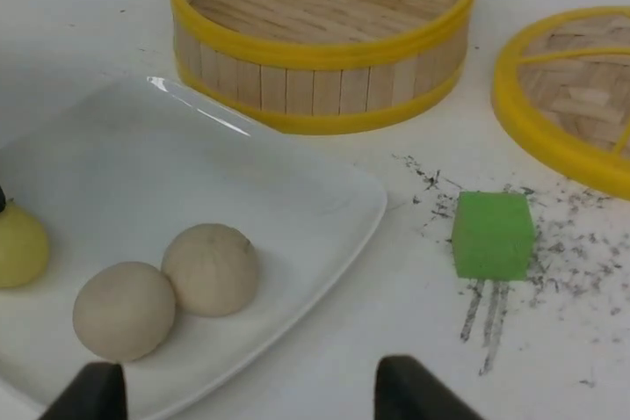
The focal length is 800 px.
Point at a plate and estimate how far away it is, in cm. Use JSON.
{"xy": [149, 163], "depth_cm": 52.8}
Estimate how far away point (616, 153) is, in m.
0.482
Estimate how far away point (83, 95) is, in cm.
60.0
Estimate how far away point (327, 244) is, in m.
0.455
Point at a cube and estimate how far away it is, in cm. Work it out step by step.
Position in the image: (493, 227)
Opposite edges: (491, 279), (495, 192)
Apparent size = sqrt((495 - 491)^2 + (279 - 192)^2) = 87 px
True size: about 4.7 cm
Distance from the camera = focal length * true size / apparent size = 800 * 4.7 / 87 = 43.2 cm
